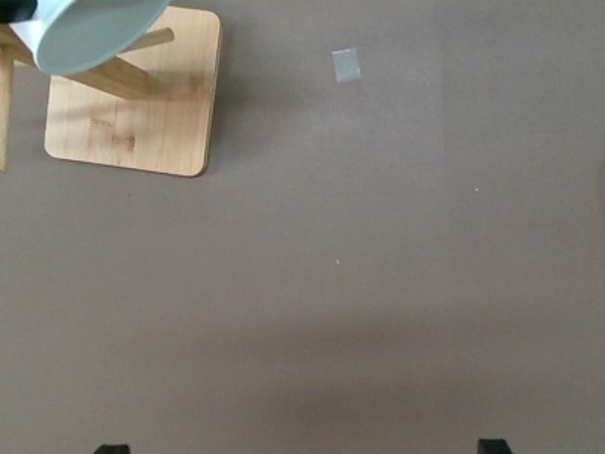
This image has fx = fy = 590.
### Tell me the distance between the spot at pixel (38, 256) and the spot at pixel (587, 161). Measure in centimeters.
55.6 cm

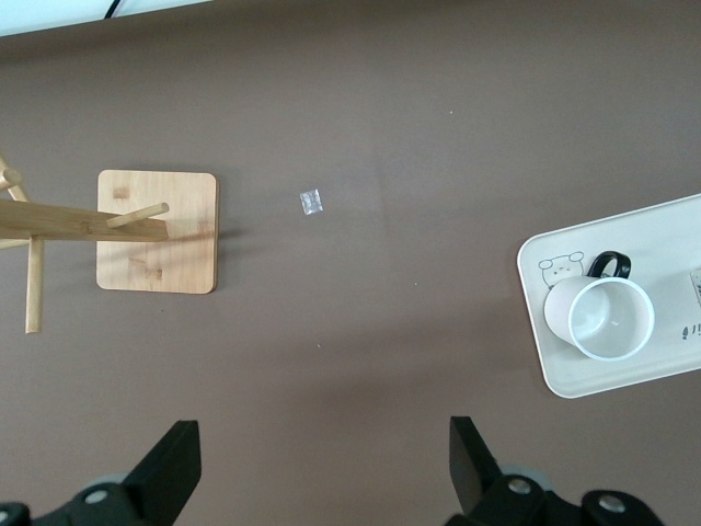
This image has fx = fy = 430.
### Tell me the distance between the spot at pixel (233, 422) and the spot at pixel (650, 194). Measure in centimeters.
62.9 cm

